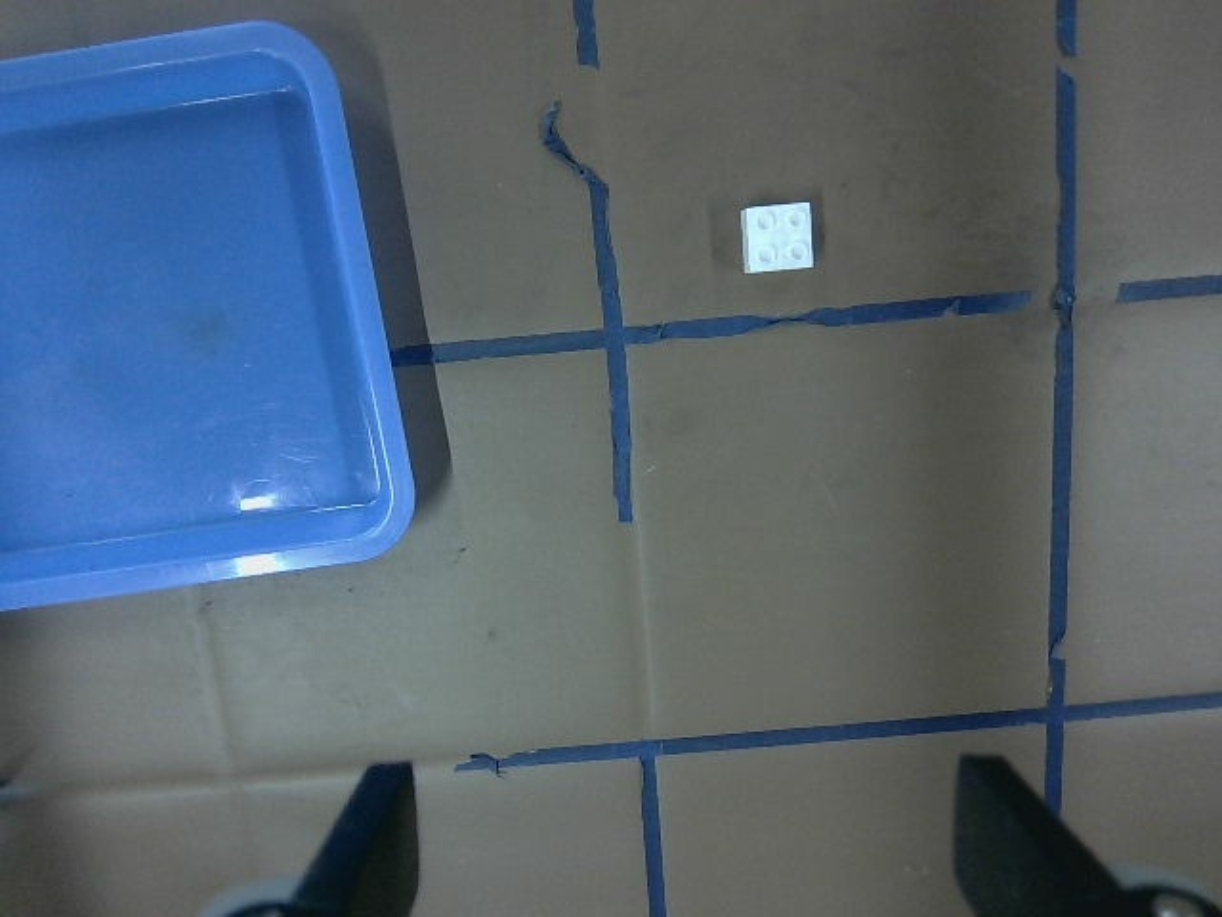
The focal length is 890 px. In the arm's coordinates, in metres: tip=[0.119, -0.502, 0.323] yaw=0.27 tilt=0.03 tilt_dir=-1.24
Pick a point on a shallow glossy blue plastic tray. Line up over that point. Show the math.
Shallow glossy blue plastic tray: pixel (201, 425)
Where the gripper would land: (637, 479)
Offset right in the image ≈ -0.235 m
Offset up in the image ≈ 0.035 m
Image right, in the arm's axes = (cos(yaw), sin(yaw)) = (cos(0.27), sin(0.27)) = (0.964, 0.267)
Image up, in the arm's axes = (-sin(yaw), cos(yaw)) = (-0.267, 0.964)
Move = offset right · image right + offset up · image up = -0.235 · (0.964, 0.267) + 0.035 · (-0.267, 0.964) = (-0.236, -0.029) m
Goal = tip + move = (0.119, -0.502) + (-0.236, -0.029) = (-0.117, -0.531) m
Length of the move = √((-0.236)² + (-0.029)²) = 0.238 m
Lined up already (within 0.02 m)? 0.238 ≥ 0.02, so no
